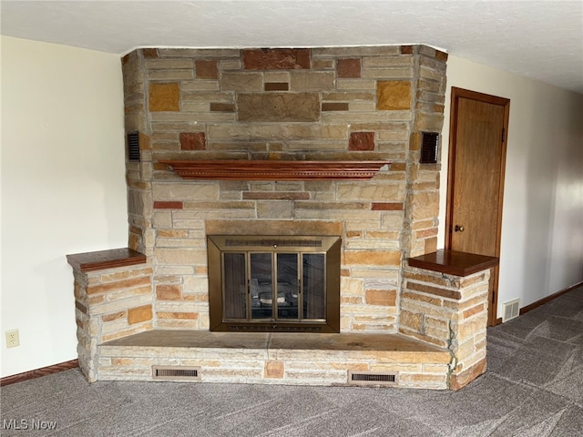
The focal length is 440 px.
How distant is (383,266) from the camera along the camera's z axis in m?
2.93

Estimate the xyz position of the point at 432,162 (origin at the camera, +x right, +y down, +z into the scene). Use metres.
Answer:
(0.93, -0.37, 2.93)

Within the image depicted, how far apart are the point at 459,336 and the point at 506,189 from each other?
1656mm

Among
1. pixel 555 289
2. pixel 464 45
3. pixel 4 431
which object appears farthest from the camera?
pixel 555 289

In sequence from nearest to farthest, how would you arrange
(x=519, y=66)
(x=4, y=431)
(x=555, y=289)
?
1. (x=4, y=431)
2. (x=519, y=66)
3. (x=555, y=289)

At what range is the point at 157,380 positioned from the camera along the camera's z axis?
2809mm

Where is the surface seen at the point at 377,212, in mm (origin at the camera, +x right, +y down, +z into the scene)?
(560, -39, 2877)

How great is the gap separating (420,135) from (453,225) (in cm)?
88

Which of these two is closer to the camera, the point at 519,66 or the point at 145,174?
the point at 145,174

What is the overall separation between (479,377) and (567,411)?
1.69 ft

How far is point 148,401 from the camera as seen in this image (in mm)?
2588

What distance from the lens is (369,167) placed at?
265 centimetres

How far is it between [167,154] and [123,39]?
0.72m

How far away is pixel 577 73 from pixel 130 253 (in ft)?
12.3

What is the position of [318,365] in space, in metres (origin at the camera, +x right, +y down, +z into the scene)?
(0.17, 0.92, 2.76)

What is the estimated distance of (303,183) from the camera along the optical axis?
2861 millimetres

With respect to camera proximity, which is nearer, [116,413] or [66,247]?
[116,413]

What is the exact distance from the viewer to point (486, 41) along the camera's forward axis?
268 cm

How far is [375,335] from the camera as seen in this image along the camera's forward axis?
2.94m

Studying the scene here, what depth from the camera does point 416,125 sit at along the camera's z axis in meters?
2.79

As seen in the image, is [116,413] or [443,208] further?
[443,208]

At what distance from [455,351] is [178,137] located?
7.22 ft

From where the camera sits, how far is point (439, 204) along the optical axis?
123 inches
